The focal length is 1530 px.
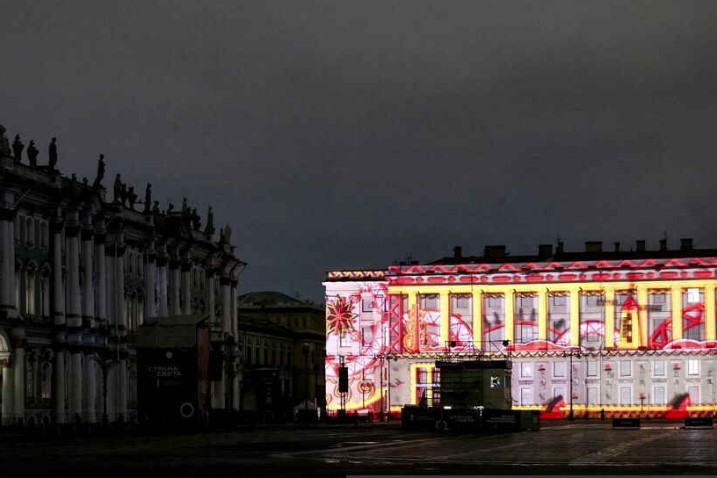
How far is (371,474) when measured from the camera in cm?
3565

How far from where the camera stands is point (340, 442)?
2596 inches

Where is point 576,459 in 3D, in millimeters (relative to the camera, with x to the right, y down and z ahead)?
(6330, 6381, 44436)

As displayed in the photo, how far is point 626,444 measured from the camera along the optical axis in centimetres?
6095

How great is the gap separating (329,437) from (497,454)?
2951 cm

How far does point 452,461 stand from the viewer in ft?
140

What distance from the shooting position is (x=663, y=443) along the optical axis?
6174 centimetres

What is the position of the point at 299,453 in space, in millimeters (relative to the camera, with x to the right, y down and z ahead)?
(-1928, 6985, 49768)

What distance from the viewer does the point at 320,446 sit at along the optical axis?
2308 inches

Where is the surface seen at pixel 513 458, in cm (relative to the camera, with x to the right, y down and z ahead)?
(455, 643, 4495)

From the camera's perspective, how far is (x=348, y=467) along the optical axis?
127 feet

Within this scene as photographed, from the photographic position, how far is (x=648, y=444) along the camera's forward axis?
199ft

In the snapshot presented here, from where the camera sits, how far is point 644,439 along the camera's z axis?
6867 centimetres
